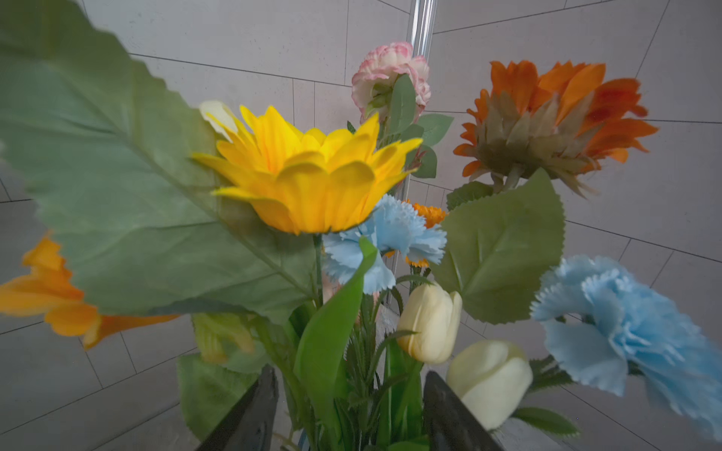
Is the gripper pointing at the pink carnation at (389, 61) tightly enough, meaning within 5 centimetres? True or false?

False.

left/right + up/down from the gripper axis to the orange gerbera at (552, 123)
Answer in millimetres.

Right 105 millimetres and up 76 millimetres.

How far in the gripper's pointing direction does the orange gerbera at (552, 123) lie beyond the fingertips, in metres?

Approximately 0.080 metres.

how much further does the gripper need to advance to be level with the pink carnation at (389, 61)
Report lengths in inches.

Approximately 7.9 inches.

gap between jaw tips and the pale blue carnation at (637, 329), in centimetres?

Approximately 10.4 centimetres.

